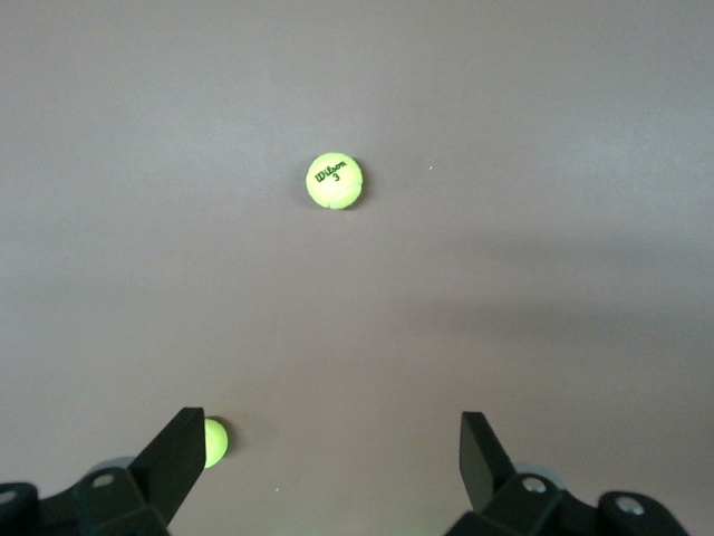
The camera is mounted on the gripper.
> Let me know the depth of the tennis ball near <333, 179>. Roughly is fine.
510 mm
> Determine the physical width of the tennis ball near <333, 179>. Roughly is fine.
67 mm
